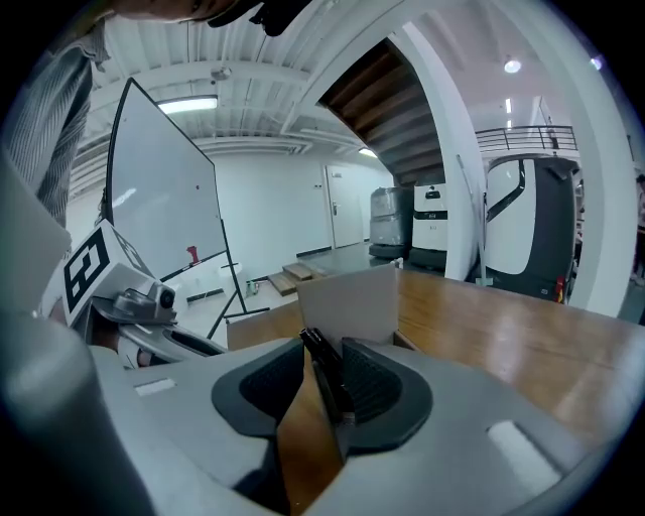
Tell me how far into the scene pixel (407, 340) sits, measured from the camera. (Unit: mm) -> 110 mm
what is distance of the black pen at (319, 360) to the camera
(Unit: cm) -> 9.8 cm
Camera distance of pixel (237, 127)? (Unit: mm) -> 1839 mm
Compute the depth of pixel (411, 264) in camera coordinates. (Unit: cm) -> 172.6 cm
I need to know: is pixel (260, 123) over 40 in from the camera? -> Yes
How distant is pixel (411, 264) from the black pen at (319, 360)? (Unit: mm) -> 1963 mm
